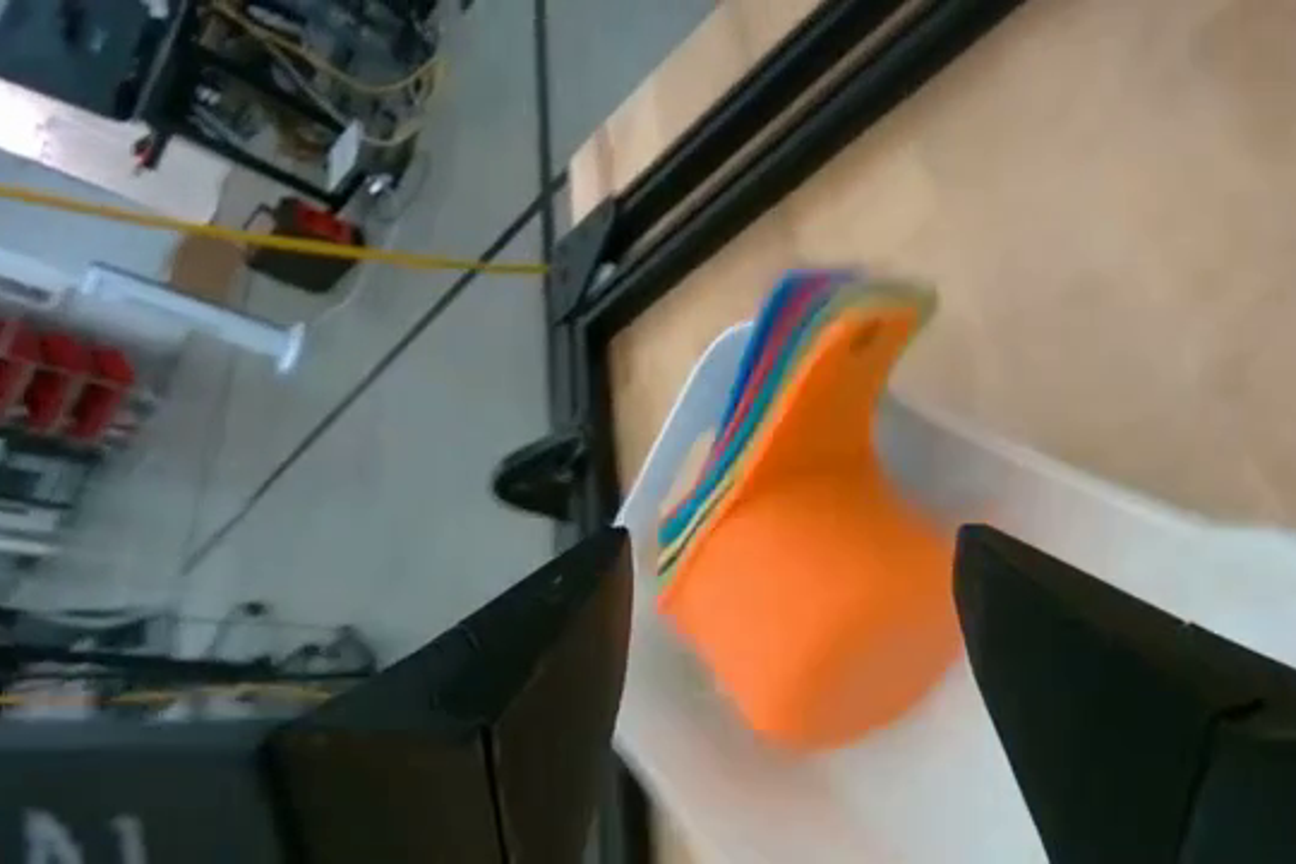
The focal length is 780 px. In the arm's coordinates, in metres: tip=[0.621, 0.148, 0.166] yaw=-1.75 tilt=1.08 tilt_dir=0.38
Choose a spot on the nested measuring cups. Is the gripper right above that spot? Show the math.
Nested measuring cups: pixel (802, 541)
Spot straight below the gripper: (1171, 703)
Gap right in the picture ≈ -0.060 m
Gap up in the picture ≈ 0.042 m
Picture right, in the arm's axes = (cos(yaw), sin(yaw)) = (cos(-1.75), sin(-1.75)) = (-0.178, -0.984)
Picture up, in the arm's axes = (-sin(yaw), cos(yaw)) = (0.984, -0.178)
Move = gap right × picture right + gap up × picture up = -0.060 × (-0.178, -0.984) + 0.042 × (0.984, -0.178) = (0.052, 0.052) m
New position = tip + move = (0.621, 0.148) + (0.052, 0.052) = (0.673, 0.200) m
Length of the move = √(0.052² + 0.052²) = 0.074 m
Lined up (within 0.02 m)? 0.074 ≥ 0.02, so no
